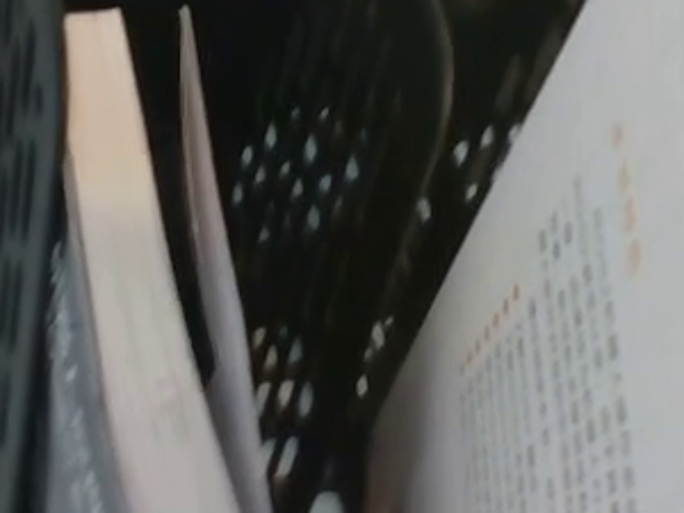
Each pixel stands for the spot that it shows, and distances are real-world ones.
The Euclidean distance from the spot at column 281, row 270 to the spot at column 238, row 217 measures 3.3 cm.
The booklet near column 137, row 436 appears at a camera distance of 23.1 cm.
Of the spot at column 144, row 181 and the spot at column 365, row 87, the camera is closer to the spot at column 144, row 181.
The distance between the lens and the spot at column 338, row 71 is 32.9 cm.
